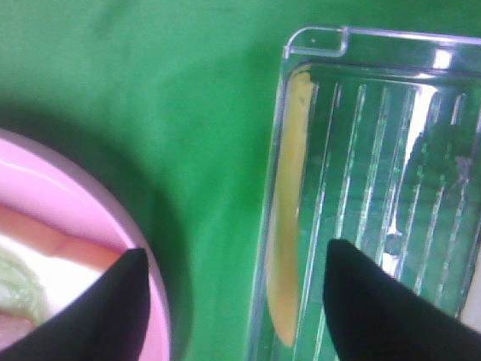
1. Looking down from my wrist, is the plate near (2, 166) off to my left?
yes
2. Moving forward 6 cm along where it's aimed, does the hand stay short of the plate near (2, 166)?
yes
